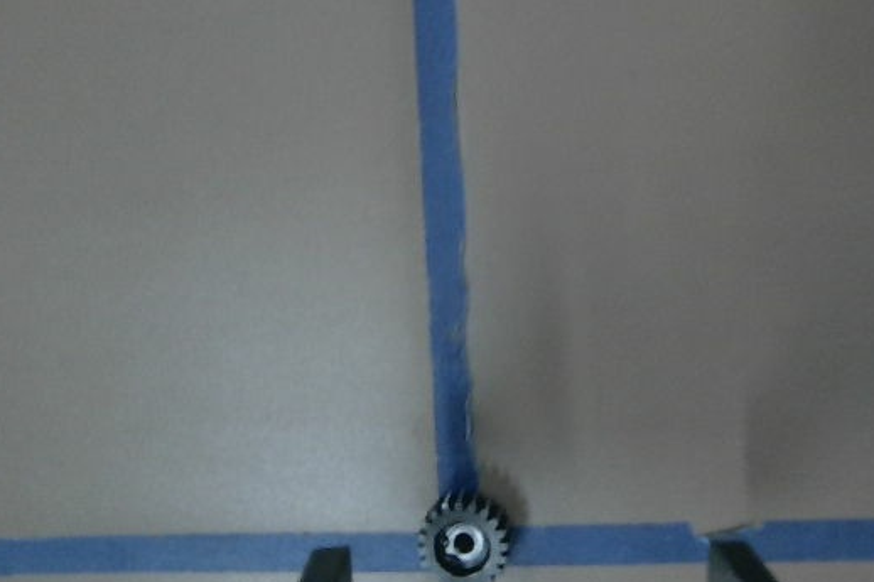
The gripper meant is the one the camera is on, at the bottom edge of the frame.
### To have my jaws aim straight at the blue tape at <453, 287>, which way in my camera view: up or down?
up

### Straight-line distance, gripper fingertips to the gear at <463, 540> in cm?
2.9 cm

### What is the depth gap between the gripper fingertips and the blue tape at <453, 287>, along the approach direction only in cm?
3.5 cm

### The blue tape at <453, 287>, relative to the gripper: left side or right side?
left

